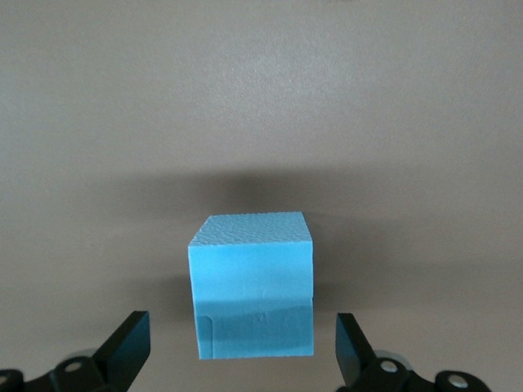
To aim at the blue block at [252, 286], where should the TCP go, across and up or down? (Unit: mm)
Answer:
5 right, 24 up
